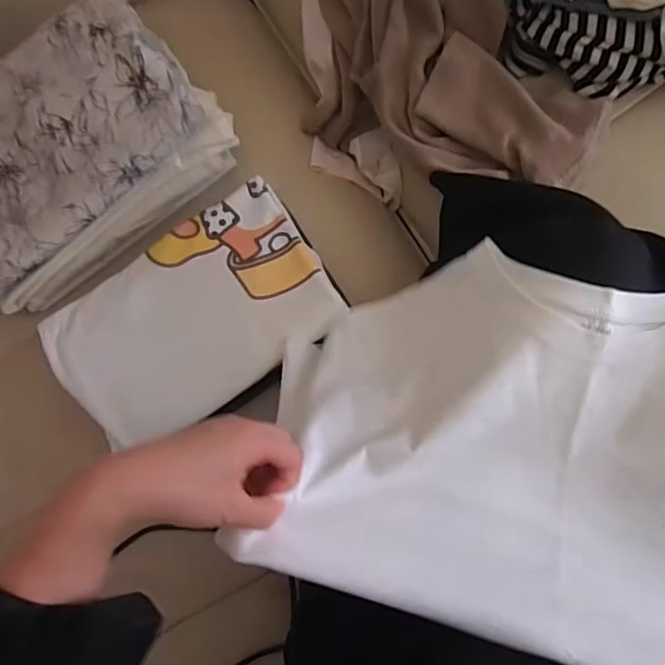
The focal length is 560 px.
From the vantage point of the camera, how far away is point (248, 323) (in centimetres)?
51.0

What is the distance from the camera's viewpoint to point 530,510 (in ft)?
1.222

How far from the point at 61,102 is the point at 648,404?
566 mm

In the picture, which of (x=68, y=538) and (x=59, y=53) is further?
(x=59, y=53)

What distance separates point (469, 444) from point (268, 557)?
15.4 cm

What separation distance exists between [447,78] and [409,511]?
37.4cm

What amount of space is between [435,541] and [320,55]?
50.0cm

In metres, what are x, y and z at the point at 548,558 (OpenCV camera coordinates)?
(0.150, 0.157, 0.358)

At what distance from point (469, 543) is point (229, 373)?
25.9cm

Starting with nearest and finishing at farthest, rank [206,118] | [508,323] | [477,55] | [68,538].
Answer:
[68,538] → [508,323] → [477,55] → [206,118]

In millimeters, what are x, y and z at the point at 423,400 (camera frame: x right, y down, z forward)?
(70, 52, 403)

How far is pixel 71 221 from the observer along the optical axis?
0.553 meters

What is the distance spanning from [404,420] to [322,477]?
0.234 feet

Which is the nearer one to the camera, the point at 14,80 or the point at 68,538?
the point at 68,538

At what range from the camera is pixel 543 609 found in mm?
335

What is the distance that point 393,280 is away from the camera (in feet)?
1.961

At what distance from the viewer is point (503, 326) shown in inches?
15.56

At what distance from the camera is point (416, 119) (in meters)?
0.509

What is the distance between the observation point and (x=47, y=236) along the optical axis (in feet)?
1.865

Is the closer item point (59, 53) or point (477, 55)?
point (477, 55)

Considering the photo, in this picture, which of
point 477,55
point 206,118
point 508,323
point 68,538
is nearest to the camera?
point 68,538

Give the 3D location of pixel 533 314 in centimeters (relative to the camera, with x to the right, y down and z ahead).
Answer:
(14.6, -1.2, 38.4)

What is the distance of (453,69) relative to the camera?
0.499 m
